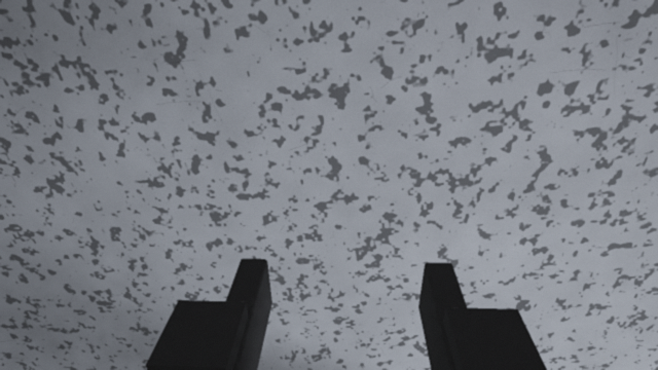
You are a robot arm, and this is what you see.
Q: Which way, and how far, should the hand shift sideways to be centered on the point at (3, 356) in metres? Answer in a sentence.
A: For the fingers to line up with the point at (3, 356), the hand should shift 0.277 metres left.
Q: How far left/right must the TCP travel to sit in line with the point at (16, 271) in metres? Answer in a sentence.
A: The lateral shift required before the jaws line up with the point at (16, 271) is 0.228 metres left.
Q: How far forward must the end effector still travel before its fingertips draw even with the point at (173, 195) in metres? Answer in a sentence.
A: The forward offset of the point at (173, 195) from the gripper's fingertips along the gripper's axis is 0.093 metres.
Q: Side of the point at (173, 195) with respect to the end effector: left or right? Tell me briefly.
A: The point at (173, 195) lies to the gripper's left.
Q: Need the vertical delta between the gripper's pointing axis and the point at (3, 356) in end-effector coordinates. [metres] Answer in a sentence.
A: In the end effector frame, the vertical misalignment between the approach axis and the point at (3, 356) is 0.180 metres down.
